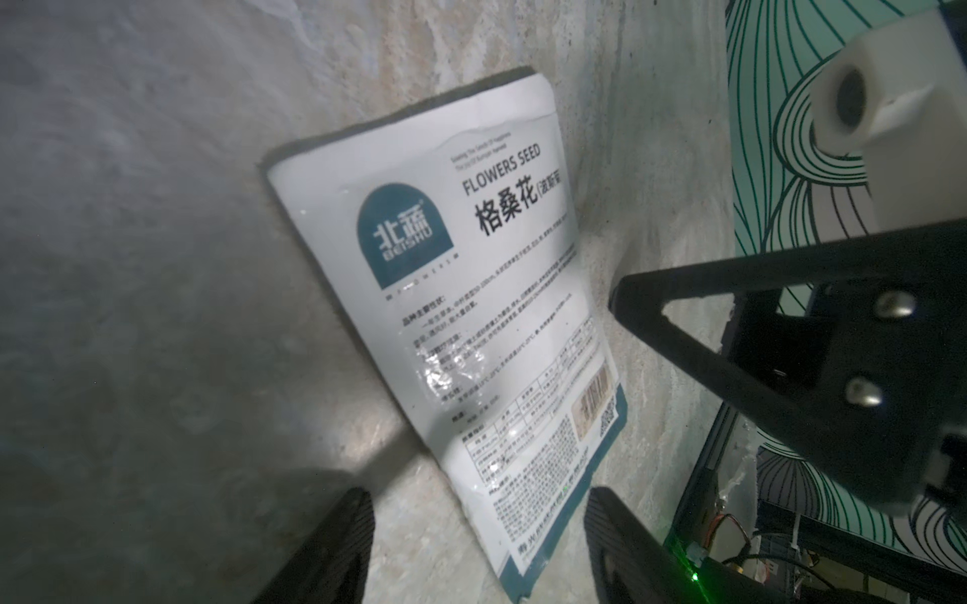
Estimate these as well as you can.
Along the hand's up/down axis, how far is the packet at (471,312) from the gripper's pointing line?
Answer:
up 3.5 centimetres
Tell me the distance between the camera and the packet at (471,312).
Answer:
11.3 centimetres
lateral delta fingertips to the packet at (471,312)
Answer:
left 0.2 centimetres
